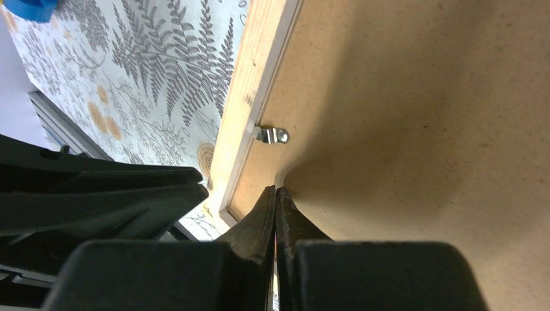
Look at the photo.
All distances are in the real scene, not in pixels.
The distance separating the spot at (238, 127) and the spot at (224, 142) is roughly 0.016 m.
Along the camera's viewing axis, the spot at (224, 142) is 0.152 m out.
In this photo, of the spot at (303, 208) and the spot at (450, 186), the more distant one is the spot at (303, 208).
